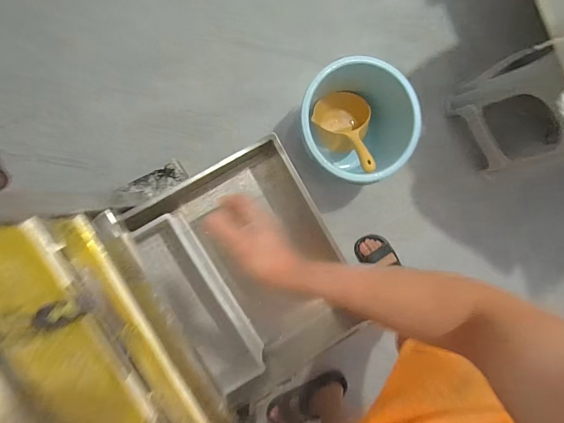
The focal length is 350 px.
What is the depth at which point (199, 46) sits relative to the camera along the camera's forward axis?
1175 mm

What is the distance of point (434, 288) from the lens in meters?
0.36

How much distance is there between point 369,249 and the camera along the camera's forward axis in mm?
1180

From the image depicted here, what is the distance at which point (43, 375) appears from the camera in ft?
1.33

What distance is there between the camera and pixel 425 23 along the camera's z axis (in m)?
1.24

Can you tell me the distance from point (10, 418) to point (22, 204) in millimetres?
956

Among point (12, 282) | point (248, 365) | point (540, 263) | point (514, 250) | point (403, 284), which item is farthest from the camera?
point (540, 263)

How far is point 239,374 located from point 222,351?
14.1 cm

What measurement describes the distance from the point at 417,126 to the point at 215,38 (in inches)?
28.52

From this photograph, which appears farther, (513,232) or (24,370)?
(513,232)

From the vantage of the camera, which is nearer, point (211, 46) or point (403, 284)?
point (403, 284)

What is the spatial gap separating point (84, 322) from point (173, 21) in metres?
0.99

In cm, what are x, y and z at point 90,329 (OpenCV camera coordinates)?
(-26.6, 16.6, 52.0)

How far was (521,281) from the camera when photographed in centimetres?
133.5

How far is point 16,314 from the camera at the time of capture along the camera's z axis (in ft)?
1.37

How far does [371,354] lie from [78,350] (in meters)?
1.00

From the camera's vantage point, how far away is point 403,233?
49.97 inches

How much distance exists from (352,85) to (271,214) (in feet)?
1.63

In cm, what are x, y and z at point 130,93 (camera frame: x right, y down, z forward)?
(-48.6, -38.6, 119.4)

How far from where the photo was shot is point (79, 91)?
1154 millimetres

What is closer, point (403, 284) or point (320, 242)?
point (403, 284)

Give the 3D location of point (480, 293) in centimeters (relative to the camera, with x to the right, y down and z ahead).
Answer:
(20.0, 8.3, 32.8)

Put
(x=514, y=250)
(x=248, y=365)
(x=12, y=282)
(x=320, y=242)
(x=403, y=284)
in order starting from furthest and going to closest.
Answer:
(x=514, y=250) > (x=320, y=242) > (x=248, y=365) > (x=12, y=282) > (x=403, y=284)
